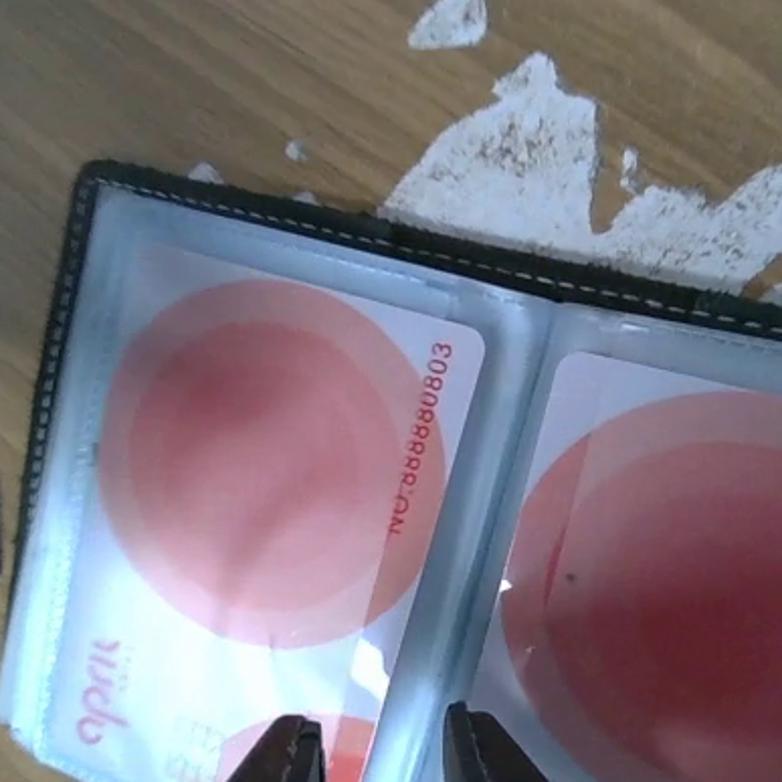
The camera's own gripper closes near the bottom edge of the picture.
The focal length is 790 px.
If the gripper moves 0.07 m in the direction it points, is it still short of the card holder at <362, 467>, or not? -> Nope
Compute the distance between the fingertips and the pale VIP card at <281, 431>. Report lengths in metres. Leave out the unit. -> 0.05
Please tell me if, in the camera image, the end effector must shift up or down to be aimed at the card holder at <362, 467>. -> up
